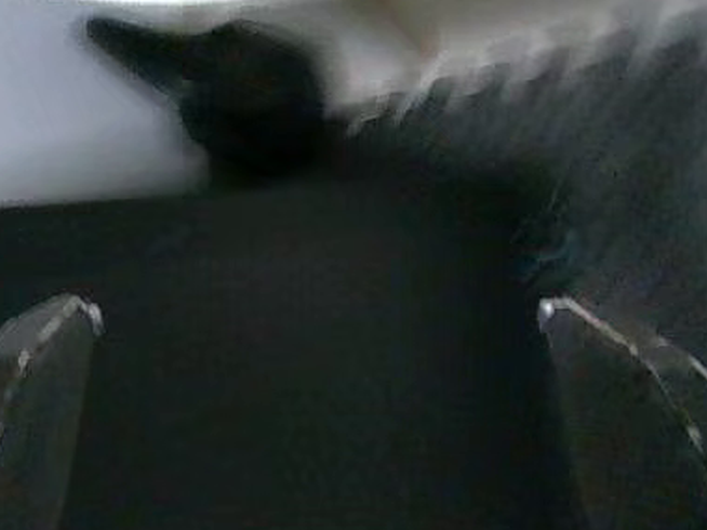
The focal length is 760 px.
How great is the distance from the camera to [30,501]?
3.17 inches

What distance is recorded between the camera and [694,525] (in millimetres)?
78

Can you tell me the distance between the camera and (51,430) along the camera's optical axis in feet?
0.29

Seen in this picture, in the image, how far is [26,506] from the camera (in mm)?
79

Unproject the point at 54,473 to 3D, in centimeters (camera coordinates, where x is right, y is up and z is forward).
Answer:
(-3.6, -2.5, 8.9)

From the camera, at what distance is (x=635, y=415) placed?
0.285 feet

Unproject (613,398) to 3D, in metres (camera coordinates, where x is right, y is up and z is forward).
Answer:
(0.030, -0.015, 0.092)

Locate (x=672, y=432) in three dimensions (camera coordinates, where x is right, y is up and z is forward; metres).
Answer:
(0.032, -0.017, 0.081)

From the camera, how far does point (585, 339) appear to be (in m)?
0.10

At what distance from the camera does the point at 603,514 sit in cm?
9.5

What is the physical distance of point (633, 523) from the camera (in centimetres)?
8.8

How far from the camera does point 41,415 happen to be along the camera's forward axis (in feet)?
0.28
